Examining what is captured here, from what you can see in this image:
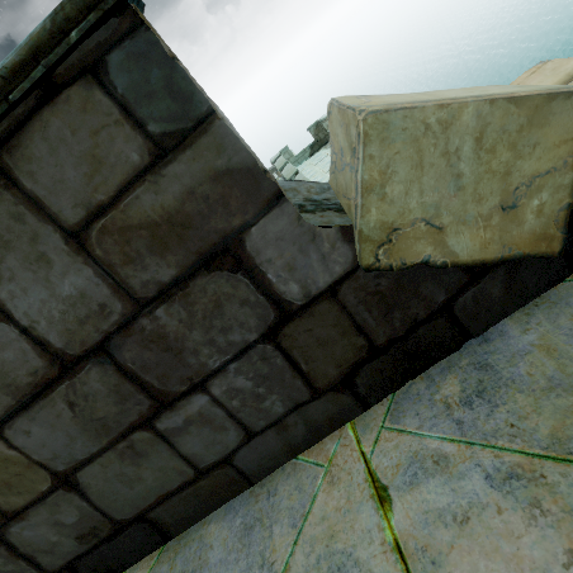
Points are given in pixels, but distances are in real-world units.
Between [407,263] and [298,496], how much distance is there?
35.8 inches

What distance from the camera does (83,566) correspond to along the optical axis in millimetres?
1783

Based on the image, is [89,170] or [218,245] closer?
[89,170]

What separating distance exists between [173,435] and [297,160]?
22.9 meters

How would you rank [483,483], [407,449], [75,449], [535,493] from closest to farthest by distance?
1. [535,493]
2. [483,483]
3. [407,449]
4. [75,449]

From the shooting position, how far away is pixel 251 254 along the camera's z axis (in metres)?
1.31

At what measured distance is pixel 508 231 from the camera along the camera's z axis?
1.34m

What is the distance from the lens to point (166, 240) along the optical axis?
1244 millimetres

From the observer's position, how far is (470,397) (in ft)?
4.60

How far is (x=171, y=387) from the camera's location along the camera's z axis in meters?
1.46

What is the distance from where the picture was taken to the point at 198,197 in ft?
3.93

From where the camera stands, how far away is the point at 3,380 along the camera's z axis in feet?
4.47

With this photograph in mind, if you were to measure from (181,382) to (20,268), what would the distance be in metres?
0.66

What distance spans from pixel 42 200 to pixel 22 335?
476 mm

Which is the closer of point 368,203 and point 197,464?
point 368,203

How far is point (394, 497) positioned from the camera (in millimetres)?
1325

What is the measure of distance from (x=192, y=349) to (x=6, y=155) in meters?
0.84

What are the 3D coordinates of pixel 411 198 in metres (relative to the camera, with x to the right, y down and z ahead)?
(0.38, -0.28, 1.27)

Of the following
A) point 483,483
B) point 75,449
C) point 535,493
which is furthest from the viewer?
point 75,449

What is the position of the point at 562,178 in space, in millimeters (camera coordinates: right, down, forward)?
(819, -333, 1274)

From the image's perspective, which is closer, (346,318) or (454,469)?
(454,469)

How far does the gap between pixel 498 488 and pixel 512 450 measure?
0.11 metres

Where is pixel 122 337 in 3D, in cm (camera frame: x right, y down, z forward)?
(-57, 17, 137)
